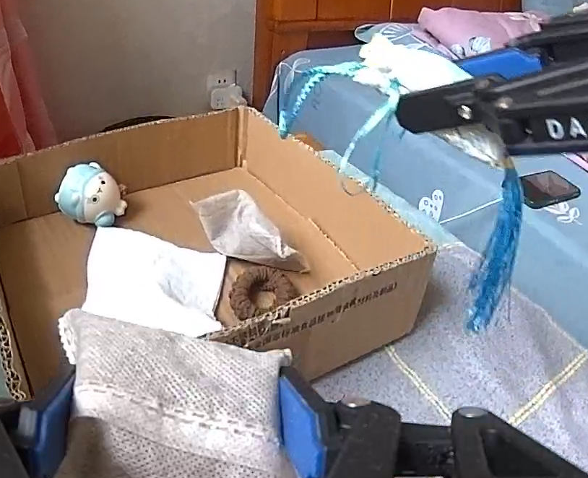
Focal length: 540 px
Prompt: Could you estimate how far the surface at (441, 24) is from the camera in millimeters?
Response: roughly 1113mm

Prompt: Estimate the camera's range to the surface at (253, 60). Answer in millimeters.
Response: roughly 1410mm

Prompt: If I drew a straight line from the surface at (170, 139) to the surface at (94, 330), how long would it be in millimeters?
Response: roughly 339mm

